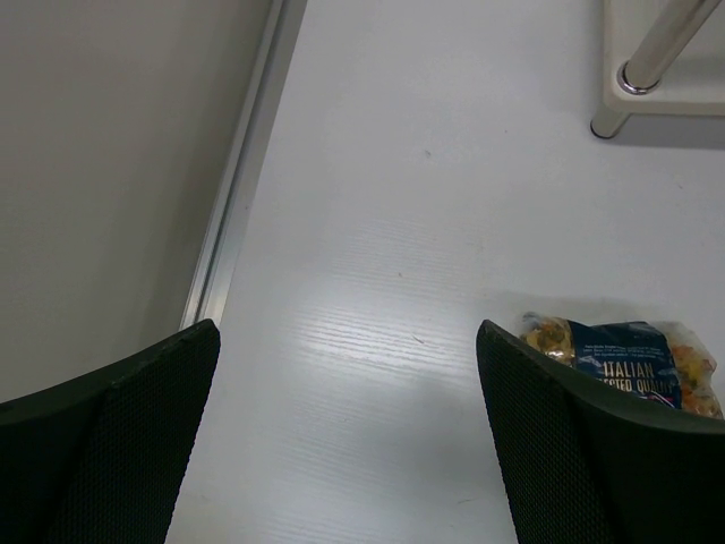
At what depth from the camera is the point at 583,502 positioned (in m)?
0.074

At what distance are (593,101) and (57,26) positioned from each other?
46.1 centimetres

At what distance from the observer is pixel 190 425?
4.89 inches

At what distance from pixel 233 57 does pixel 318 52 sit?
0.097 metres

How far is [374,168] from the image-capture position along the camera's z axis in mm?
413

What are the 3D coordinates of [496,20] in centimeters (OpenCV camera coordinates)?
(13.1, -24.9, 43.1)

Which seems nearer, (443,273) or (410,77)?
(443,273)

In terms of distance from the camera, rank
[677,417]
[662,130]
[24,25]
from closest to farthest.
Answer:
[677,417]
[24,25]
[662,130]

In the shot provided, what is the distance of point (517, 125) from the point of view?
404mm

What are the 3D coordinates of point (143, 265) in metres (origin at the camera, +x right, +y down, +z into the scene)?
(-0.213, -0.010, 0.431)

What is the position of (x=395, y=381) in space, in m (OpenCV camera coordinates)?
(0.027, 0.087, 0.367)

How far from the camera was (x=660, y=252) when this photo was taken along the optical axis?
362 millimetres

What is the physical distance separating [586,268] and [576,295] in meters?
0.025

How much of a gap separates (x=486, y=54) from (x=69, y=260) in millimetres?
426

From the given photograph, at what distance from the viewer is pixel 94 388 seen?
88mm

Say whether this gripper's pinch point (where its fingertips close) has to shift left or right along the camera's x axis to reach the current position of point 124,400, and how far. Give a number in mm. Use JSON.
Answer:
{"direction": "left", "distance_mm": 43}

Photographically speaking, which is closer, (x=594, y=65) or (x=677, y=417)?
(x=677, y=417)

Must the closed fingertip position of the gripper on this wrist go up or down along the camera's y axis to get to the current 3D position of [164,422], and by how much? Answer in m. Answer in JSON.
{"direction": "down", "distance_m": 0.019}

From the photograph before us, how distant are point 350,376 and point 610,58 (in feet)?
1.057

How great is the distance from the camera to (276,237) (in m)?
0.410

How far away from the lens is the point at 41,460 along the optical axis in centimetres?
6.8

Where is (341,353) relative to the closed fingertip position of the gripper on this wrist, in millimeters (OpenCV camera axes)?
(-12, 49, 229)

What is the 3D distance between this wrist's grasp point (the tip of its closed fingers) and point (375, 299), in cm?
23.6

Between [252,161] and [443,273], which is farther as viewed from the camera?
[252,161]

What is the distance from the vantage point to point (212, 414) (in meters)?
0.380

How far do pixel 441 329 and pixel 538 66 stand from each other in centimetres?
26.4

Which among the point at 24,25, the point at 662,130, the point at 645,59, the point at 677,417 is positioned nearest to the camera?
the point at 677,417
